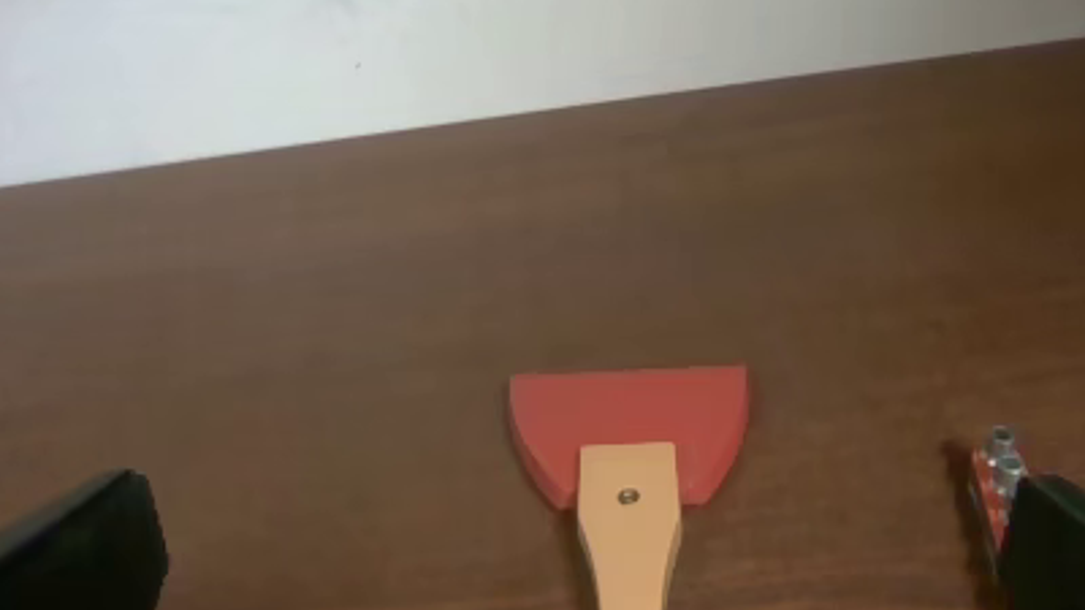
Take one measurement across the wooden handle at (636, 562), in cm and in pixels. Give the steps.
Physical span ≈ 2.6 cm
Edge pixels: (589, 562), (674, 562)
Apparent span = 674 - 589 = 85 px
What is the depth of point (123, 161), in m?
0.618
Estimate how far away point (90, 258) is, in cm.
51.2
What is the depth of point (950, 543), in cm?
28.6
